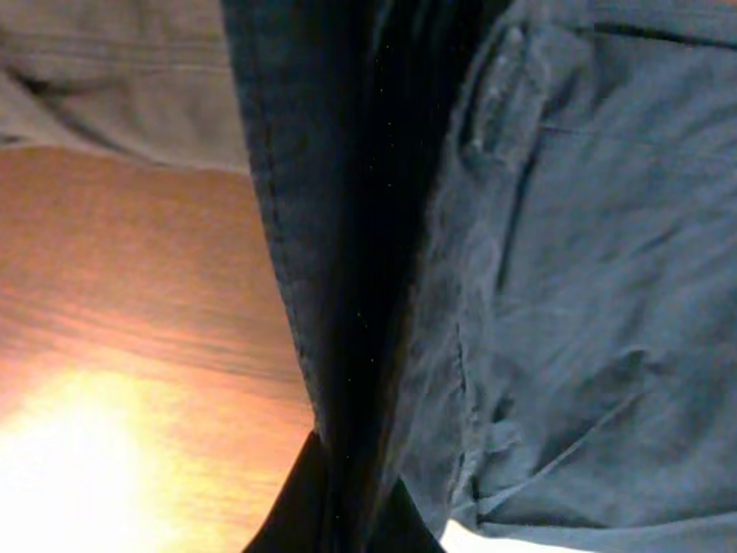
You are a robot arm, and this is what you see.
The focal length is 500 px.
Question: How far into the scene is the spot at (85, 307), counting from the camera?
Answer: 270 mm

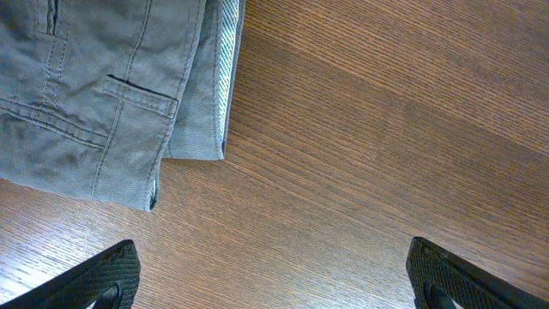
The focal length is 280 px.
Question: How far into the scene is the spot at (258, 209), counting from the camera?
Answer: 225 mm

